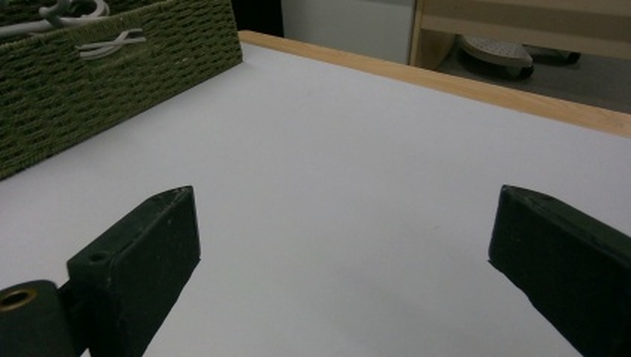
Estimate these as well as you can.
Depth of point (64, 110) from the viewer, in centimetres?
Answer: 37.6
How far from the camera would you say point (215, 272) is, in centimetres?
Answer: 25.2
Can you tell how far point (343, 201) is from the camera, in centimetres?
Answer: 29.8
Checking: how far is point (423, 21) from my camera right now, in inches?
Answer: 54.8
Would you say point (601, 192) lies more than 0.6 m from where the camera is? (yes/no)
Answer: No.
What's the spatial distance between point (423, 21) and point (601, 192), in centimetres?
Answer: 132.4
